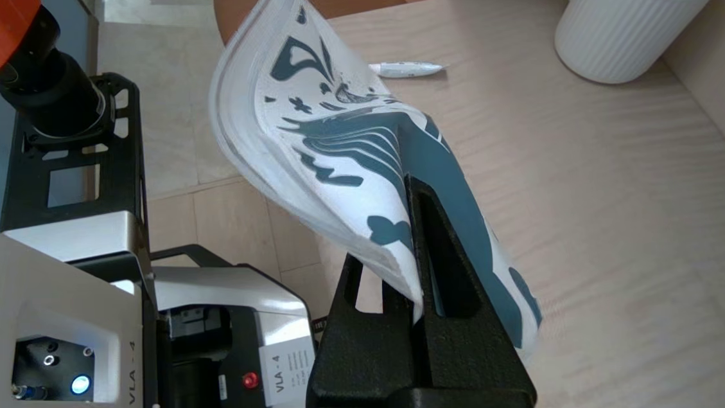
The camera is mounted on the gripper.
* **viewer distance to point (5, 392) (cm):** 24.5
* **farther object (point (714, 369) | point (202, 44)):** point (202, 44)
* **sensor-to-point (259, 290) distance (cm):** 81.3
* **point (602, 212) depth (cm):** 31.7
* **point (53, 333) camera distance (cm):** 34.4
* **point (668, 142) / point (602, 212) distance (cm):** 9.5
* **point (668, 142) depth (from camera) (cm):** 34.2
